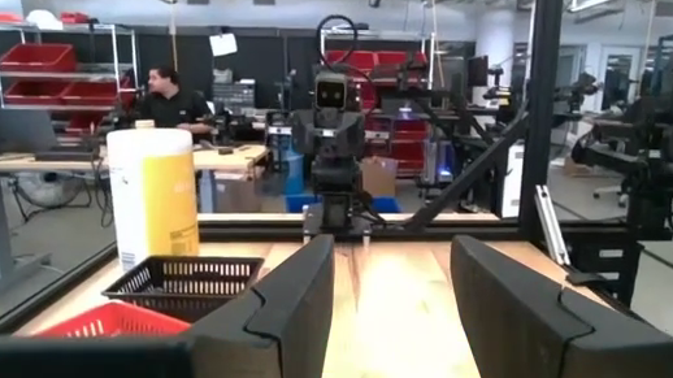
the spot at (221,133) depth (from camera) (m)	2.8
lens-to-spot at (269,260) distance (m)	0.7
3D dist the spot at (630,244) to the spot at (269,260) (m)	0.7
distance the spot at (338,1) to the spot at (465,95) (m)	2.1
camera range to the spot at (338,1) (m)	4.8
which farther the spot at (630,244) vs the spot at (465,95)	spot at (465,95)
nearer to lens (the spot at (237,147) / the spot at (194,250))	spot at (194,250)
